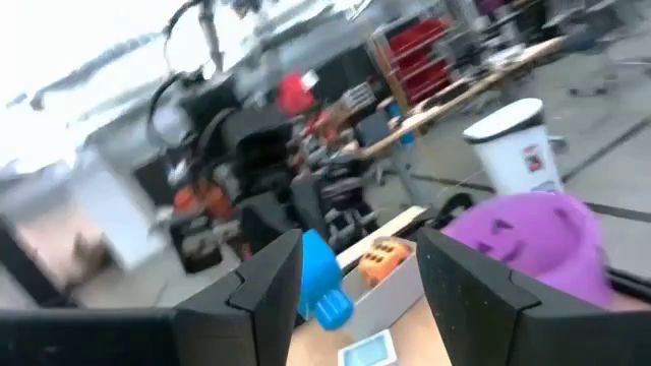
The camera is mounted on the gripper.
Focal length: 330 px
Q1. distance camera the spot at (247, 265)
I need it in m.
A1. 0.08

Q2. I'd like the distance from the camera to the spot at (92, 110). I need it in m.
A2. 3.85

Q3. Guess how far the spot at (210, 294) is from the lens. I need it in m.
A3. 0.06

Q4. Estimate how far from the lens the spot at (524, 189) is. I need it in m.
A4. 2.01

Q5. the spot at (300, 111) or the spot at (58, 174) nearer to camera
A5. spot at (300, 111)

